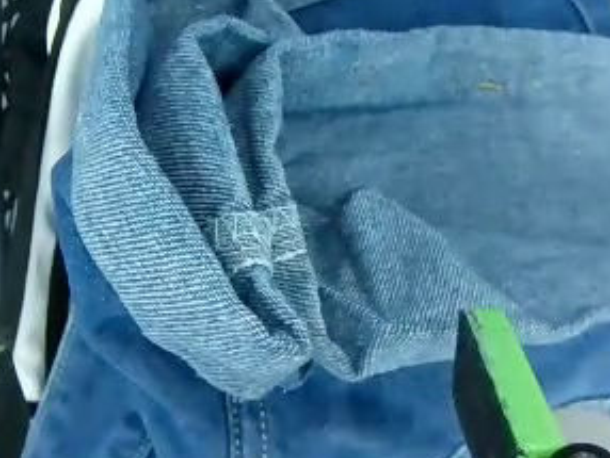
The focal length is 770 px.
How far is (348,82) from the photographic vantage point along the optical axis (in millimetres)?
196

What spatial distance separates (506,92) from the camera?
216 millimetres

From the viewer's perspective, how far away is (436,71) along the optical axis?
205 mm

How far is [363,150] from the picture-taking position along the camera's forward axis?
0.673 ft

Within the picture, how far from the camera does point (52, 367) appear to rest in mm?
249

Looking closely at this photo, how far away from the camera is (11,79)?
22.2cm

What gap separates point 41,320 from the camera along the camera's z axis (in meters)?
0.239

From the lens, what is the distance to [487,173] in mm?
213

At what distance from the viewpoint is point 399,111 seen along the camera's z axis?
20.9cm
